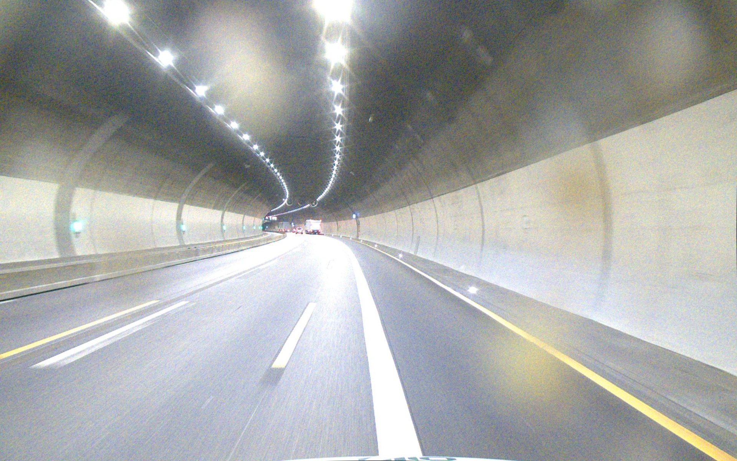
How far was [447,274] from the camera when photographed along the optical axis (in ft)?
72.0

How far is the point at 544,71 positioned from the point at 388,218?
46263 mm

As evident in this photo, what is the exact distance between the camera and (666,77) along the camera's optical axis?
7919mm

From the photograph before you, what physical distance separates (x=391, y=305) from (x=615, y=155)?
17.3ft

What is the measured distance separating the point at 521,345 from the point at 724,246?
9.17 ft

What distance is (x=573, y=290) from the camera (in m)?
12.1

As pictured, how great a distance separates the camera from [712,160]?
757 centimetres

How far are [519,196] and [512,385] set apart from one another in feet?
34.1

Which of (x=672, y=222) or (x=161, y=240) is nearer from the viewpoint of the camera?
(x=672, y=222)

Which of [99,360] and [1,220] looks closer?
[99,360]

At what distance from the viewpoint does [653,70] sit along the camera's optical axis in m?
8.16

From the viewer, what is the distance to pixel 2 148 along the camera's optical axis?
20856mm

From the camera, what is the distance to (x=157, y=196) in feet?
130

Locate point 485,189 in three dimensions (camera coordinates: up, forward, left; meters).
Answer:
(1.13, 19.80, -3.55)

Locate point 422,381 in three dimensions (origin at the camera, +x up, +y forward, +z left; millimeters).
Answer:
(-1554, 6528, -498)

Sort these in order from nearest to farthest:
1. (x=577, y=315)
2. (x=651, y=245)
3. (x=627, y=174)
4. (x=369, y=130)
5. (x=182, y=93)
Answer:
(x=651, y=245) → (x=627, y=174) → (x=577, y=315) → (x=182, y=93) → (x=369, y=130)

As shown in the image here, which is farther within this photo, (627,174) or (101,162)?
(101,162)

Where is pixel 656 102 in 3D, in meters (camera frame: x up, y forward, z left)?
(1.60, 8.41, -3.82)

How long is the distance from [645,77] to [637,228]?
2386 mm

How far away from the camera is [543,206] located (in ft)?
46.7

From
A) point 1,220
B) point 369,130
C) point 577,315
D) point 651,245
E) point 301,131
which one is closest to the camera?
point 651,245

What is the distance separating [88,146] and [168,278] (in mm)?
10819

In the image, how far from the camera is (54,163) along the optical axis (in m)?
24.8
